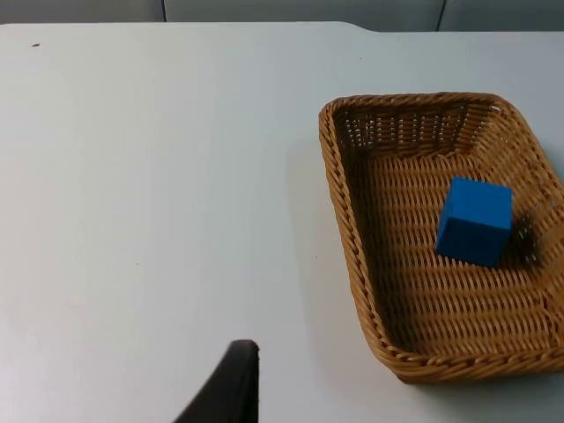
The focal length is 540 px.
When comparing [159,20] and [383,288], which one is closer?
[383,288]

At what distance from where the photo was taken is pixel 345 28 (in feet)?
2.455

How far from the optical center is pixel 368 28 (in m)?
0.814

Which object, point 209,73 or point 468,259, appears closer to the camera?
point 468,259

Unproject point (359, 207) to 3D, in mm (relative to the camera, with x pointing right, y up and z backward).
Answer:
(72, 13, -517)

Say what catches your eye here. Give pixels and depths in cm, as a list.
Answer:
- basket [352, 229]: 42.8 cm

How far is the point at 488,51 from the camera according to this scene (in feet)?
2.371

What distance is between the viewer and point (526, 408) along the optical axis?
40.4 cm

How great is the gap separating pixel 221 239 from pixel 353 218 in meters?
0.132

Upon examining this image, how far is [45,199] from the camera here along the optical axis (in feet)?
1.713

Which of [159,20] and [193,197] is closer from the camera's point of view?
[193,197]

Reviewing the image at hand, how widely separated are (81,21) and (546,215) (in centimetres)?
67.9

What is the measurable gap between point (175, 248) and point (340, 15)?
0.483 meters

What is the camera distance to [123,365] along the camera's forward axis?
415 millimetres

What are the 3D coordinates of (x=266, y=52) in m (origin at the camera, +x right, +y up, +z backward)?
(-0.024, 0.219, -0.704)

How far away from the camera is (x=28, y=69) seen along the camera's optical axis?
2.166ft

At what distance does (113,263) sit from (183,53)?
333 millimetres

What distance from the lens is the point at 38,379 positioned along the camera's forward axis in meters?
0.406
